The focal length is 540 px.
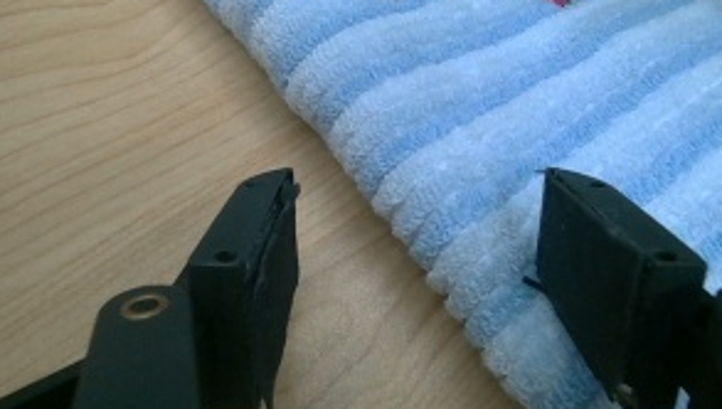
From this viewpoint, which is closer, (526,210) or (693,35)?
(526,210)

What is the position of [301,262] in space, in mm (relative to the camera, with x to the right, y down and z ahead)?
(-13, 13, 123)

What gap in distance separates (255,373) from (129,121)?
0.299 ft

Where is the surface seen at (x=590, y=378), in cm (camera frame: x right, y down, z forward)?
(3.7, 2.8, 8.6)

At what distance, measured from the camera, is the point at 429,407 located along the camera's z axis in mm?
109

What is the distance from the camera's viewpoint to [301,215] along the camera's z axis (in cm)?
12.9

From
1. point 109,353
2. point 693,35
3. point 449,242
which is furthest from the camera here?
point 693,35

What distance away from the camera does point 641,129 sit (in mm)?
130

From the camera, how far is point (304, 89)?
126 millimetres

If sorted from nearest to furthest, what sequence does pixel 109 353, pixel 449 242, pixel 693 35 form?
pixel 109 353 < pixel 449 242 < pixel 693 35

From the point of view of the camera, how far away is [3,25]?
0.152 m

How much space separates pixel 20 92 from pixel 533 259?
0.444 ft

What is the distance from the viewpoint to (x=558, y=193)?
8.7 cm

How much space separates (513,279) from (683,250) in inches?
1.35

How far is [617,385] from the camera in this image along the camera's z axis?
75 millimetres

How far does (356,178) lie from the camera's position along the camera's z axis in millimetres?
121

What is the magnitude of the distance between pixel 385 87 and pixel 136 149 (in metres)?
0.065

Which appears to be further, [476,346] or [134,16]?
[134,16]

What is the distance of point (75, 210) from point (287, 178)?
0.201 feet

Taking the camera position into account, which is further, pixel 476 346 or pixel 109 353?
pixel 476 346

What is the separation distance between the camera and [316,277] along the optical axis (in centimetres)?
12.1

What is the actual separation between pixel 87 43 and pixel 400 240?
0.353 feet

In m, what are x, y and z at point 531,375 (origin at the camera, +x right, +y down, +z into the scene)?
(0.030, 0.030, 0.097)
